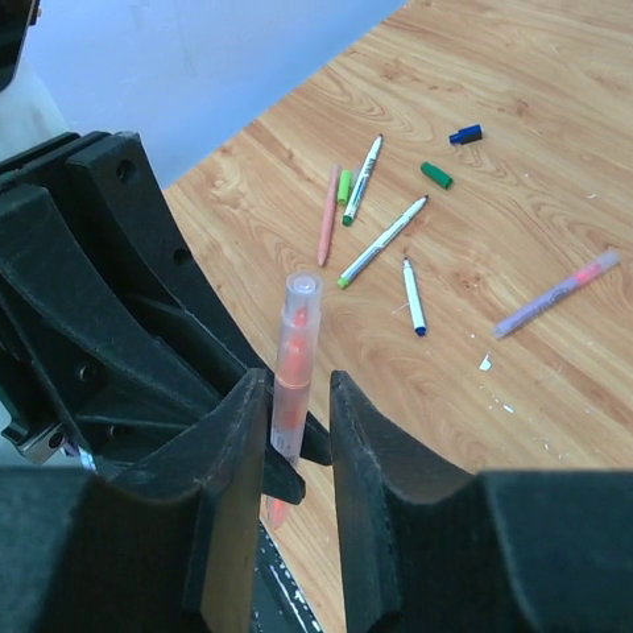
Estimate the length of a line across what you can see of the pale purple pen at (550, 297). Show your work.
Real size ≈ 12.1 cm
Edge pixels: (495, 335), (616, 254)
Size in pixels = √((616 − 495)² + (335 − 254)²) = 146 px
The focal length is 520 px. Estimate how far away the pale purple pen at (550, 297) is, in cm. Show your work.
Depth = focal length × real size ÷ size in pixels = 520 × 12.1 ÷ 146 = 43.1 cm
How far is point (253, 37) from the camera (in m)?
0.705
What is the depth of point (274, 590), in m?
0.390
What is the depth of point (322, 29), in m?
0.749
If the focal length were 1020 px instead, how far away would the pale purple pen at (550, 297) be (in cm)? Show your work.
Depth = focal length × real size ÷ size in pixels = 1020 × 12.1 ÷ 146 = 84.5 cm
